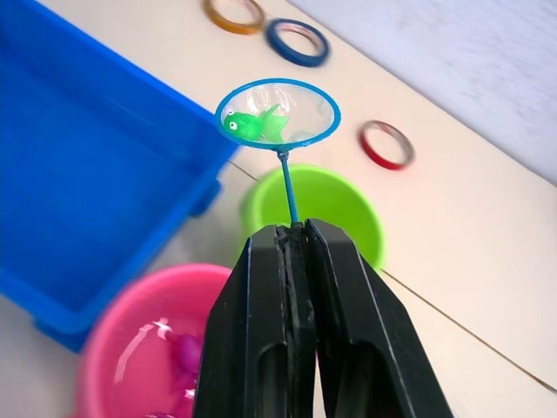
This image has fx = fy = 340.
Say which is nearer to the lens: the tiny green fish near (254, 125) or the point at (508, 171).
The tiny green fish near (254, 125)

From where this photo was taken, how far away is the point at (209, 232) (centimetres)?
30.2 centimetres

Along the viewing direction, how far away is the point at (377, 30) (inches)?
21.4 inches

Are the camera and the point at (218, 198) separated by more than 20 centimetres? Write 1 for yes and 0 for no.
1

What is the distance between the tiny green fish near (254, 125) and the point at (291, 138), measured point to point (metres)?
0.023 metres

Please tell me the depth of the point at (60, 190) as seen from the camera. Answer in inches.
10.7 inches

